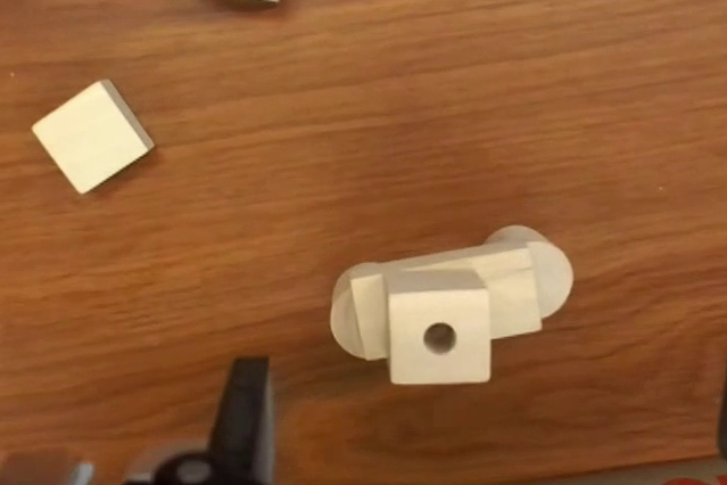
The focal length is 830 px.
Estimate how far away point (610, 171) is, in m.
0.310
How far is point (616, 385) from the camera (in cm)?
32.9
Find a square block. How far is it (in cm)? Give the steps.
Pixel: (90, 132)
Edges: (55, 162), (130, 110)
Apparent size = √((130 − 55)² + (162 − 110)²) = 91 px
Physical size ≈ 3.3 cm
Distance = focal length × physical size ÷ apparent size = 830 × 3.3 ÷ 91 = 30.1 cm
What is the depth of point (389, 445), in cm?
33.8
